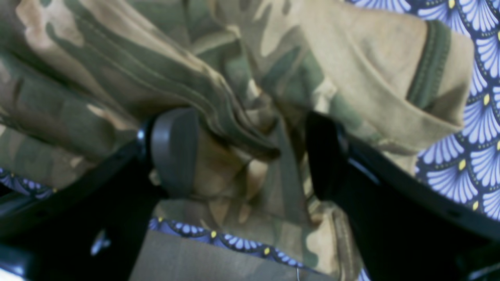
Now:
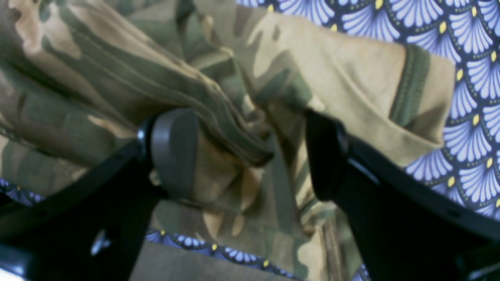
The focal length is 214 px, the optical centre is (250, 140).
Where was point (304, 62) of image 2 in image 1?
[316, 38]
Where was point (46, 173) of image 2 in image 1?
[45, 161]
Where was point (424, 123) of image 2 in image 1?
[444, 105]
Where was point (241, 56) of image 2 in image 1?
[247, 33]
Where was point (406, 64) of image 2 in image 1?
[427, 39]
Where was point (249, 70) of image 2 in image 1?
[256, 48]
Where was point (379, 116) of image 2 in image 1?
[396, 98]
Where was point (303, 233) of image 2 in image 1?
[310, 222]
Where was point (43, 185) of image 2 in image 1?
[41, 173]
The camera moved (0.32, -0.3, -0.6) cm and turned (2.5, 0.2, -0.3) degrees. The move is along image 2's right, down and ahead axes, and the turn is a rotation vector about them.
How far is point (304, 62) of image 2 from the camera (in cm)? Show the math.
Match in image 1: (316, 38)
Lens distortion: small
With the camera's turn undone = (316, 38) rotated by (-2.5, -0.2, 0.3) degrees = (314, 50)
Disparity in y = 50 − 62 = -12 px
Pixels from centre = 50 − 140 = -90 px
Depth = (focal length × move down − pixels from centre × move ahead) ÷ disparity = (214 × (-0.3) − (-90) × (-0.6)) ÷ (-12) = (-64.2 − 54) ÷ (-12) = -118.2 ÷ (-12) = 9.8 cm
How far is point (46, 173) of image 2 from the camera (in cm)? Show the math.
Match in image 1: (45, 161)
Lens distortion: small
With the camera's turn undone = (45, 161) rotated by (-2.5, -0.2, 0.3) degrees = (42, 169)
Disparity in x = 42 − 46 = -4 px, too small to triangulate
Estimated depth ≈ 14.4 cm
